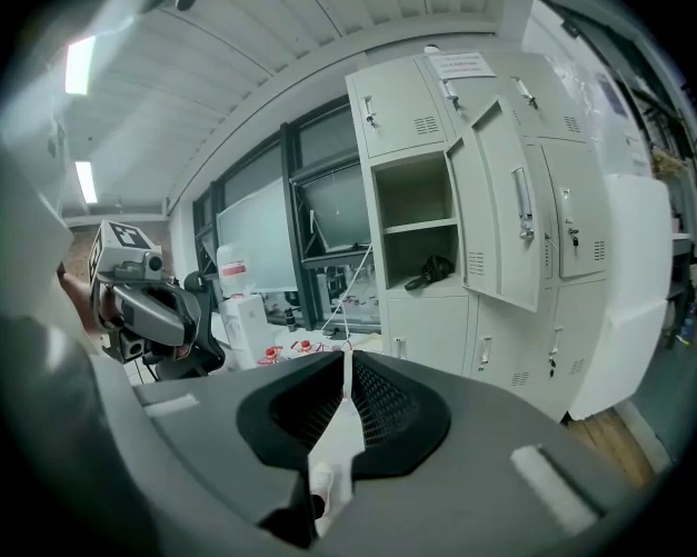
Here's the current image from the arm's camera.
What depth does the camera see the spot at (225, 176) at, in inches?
I'd estimate 79.6 in.
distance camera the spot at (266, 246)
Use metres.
It's 1.782 m away.
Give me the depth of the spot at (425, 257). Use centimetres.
Roughly 83.6 cm from the viewpoint.
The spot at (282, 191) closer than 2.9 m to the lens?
Yes.
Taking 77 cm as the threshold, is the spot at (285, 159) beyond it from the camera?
Yes.
